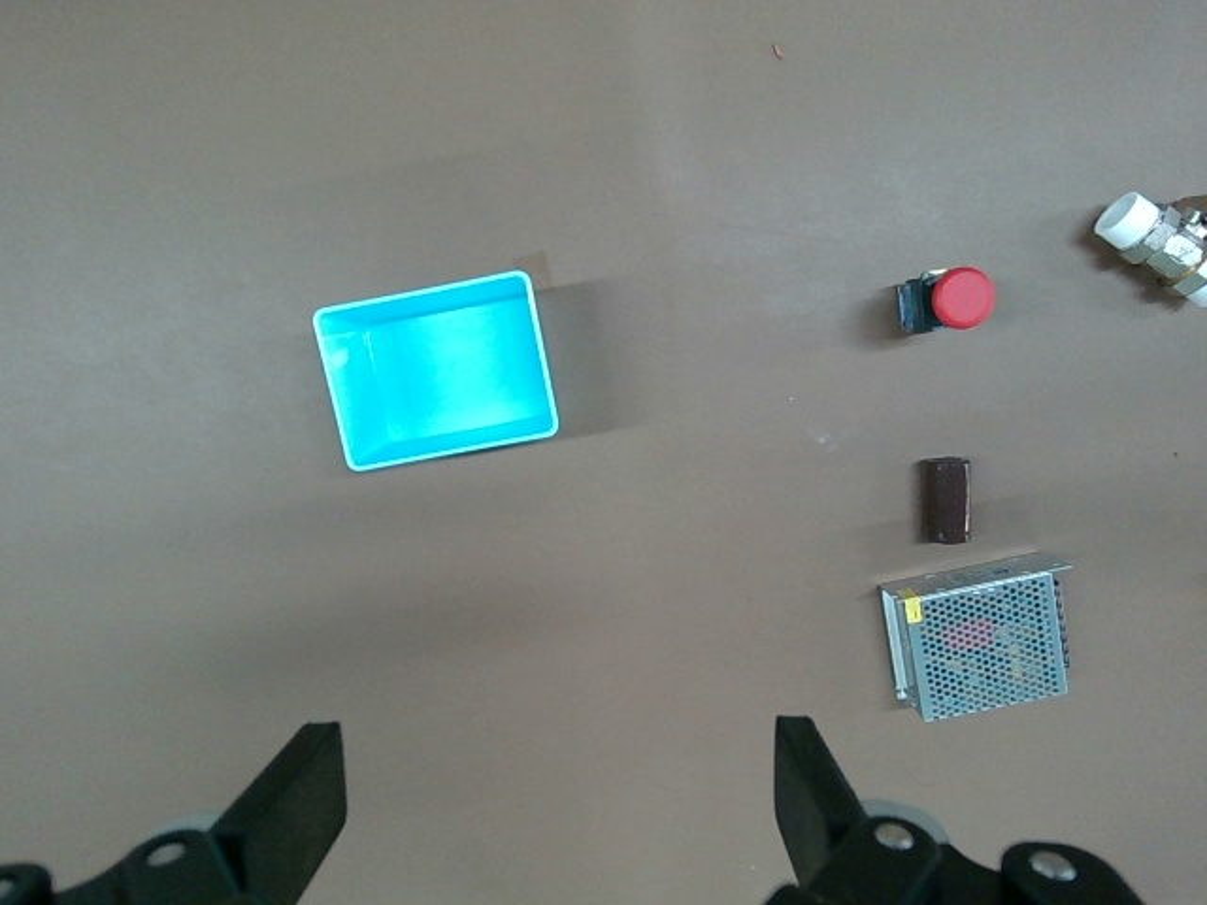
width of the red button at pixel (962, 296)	1.6 in
